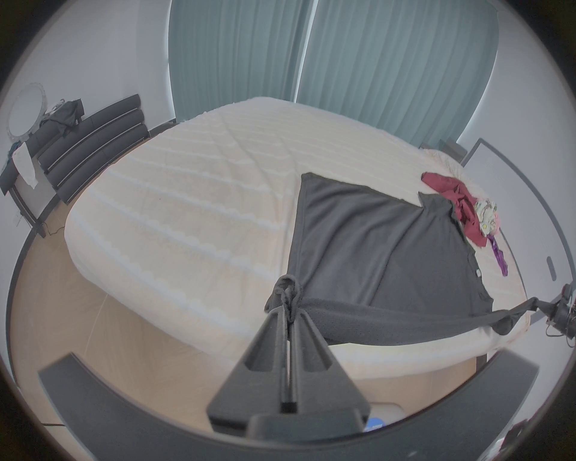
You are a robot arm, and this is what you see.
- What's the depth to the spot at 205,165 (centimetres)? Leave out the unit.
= 33
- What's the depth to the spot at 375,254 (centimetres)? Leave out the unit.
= 24
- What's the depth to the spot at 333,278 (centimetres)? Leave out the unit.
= 20
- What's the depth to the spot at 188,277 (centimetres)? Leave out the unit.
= 18
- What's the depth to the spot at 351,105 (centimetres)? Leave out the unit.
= 116
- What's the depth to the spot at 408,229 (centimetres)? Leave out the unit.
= 30
